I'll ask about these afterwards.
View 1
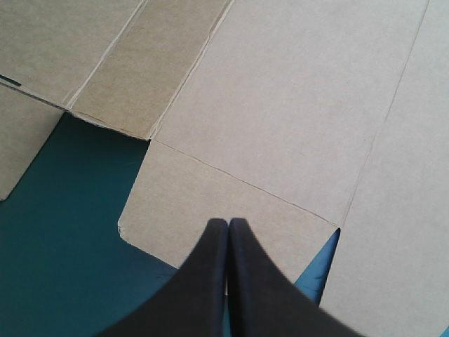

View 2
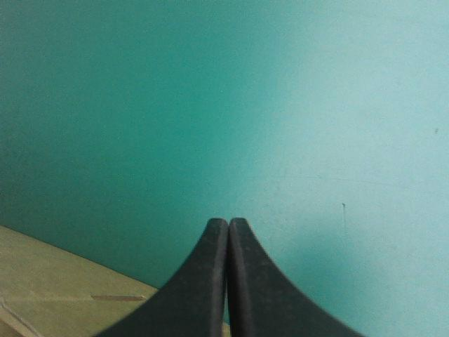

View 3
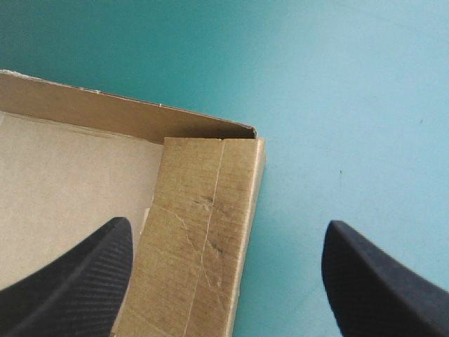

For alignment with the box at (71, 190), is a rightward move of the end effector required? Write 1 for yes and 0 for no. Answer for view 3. 0
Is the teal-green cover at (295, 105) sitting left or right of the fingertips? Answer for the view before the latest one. right
